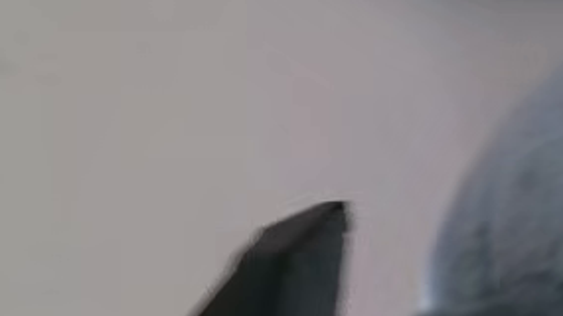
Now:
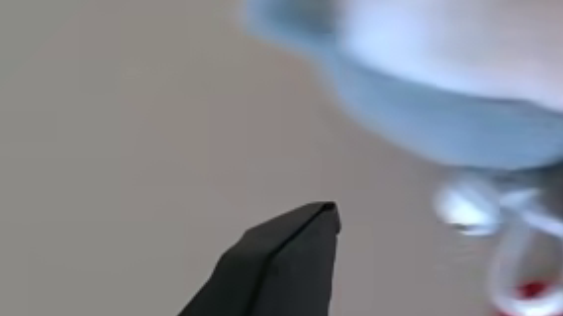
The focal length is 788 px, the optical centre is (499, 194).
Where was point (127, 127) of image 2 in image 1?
out of view
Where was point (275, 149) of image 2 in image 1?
out of view
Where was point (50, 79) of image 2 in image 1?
out of view
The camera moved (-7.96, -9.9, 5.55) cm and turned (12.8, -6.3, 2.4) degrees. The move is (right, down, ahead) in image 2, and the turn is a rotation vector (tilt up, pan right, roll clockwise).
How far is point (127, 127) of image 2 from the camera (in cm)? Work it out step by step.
Match in image 1: out of view, so can't triangulate
Estimated depth ≈ 27.5 cm
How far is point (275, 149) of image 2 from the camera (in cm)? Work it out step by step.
Match in image 1: out of view, so can't triangulate
Estimated depth ≈ 25.7 cm
